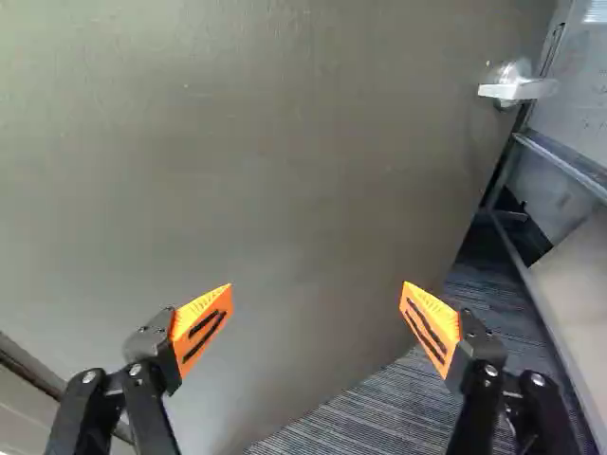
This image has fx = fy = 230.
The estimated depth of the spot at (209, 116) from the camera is 24.7 centimeters.
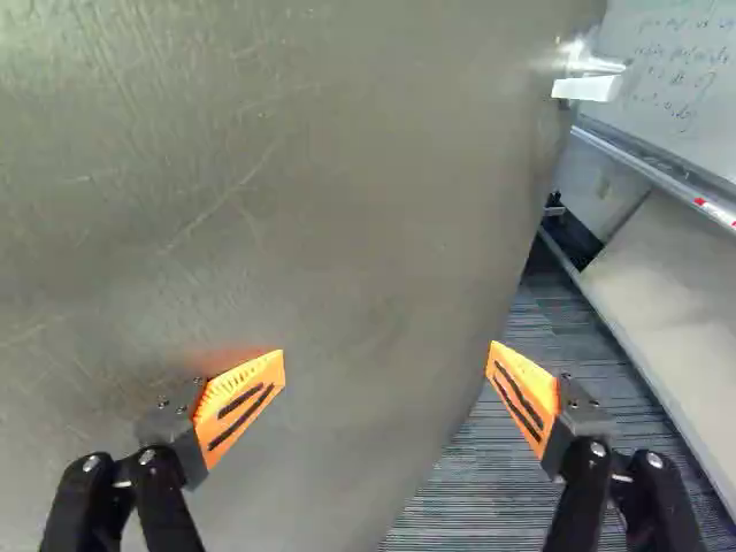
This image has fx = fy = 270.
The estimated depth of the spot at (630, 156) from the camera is 91.3 centimeters.
